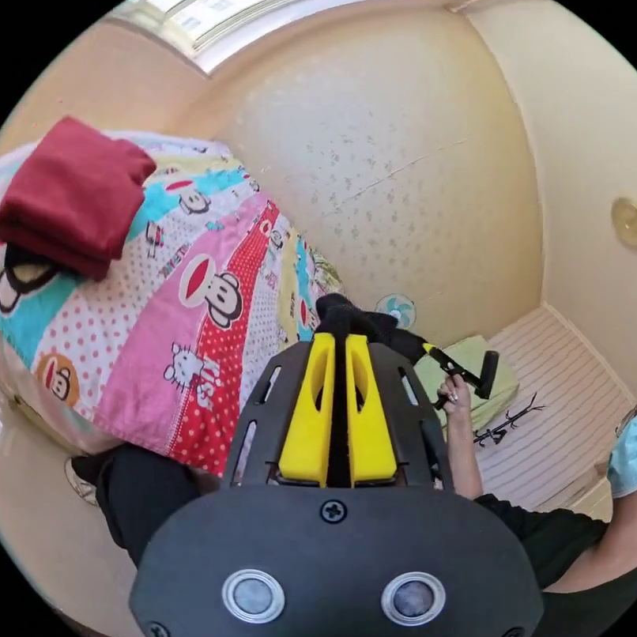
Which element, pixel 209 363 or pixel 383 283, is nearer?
pixel 209 363

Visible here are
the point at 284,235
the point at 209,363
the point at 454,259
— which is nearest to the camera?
the point at 209,363

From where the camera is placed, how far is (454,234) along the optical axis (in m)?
1.747

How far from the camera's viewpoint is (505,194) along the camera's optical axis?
4.831 feet

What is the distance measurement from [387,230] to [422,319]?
107.7cm

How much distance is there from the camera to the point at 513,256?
1.839 m

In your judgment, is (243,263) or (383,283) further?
(383,283)

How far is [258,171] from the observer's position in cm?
147.3

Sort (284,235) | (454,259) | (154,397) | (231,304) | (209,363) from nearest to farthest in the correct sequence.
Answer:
(154,397), (209,363), (231,304), (284,235), (454,259)

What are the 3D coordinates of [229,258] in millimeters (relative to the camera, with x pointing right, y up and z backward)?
(-293, 197, -697)

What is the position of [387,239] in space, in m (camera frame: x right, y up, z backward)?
(0.580, 0.685, -1.801)

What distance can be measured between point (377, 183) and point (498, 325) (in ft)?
7.919

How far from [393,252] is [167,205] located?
1.745 m

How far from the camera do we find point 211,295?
1.767ft

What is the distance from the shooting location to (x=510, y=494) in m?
1.227

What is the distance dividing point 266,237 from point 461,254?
1.836m

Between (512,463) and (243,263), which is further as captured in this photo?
(512,463)

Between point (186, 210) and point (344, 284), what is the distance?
61.13 inches

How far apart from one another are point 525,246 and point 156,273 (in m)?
3.067

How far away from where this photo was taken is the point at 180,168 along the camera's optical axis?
2.221 feet

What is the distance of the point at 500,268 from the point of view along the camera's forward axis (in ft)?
6.327

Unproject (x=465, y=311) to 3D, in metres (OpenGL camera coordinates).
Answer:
(1.707, 0.107, -2.239)

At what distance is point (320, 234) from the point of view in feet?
5.802
